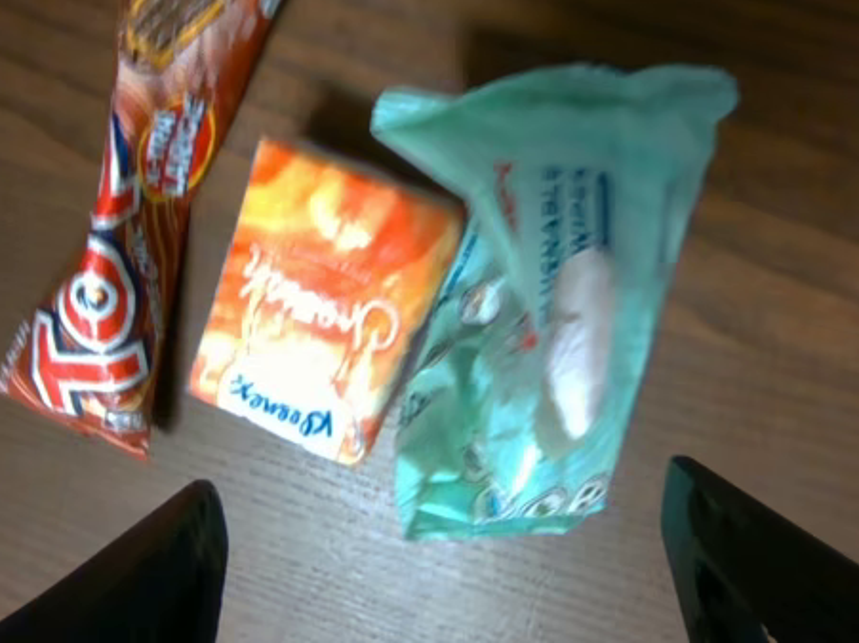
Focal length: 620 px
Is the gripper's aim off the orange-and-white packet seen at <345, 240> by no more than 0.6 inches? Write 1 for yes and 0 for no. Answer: 0
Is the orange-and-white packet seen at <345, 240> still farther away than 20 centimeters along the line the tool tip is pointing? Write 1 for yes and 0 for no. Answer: 0
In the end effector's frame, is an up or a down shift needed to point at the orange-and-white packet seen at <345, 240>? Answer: up
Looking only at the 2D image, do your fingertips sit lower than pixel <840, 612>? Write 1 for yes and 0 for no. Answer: 0
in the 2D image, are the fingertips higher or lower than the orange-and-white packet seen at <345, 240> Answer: lower
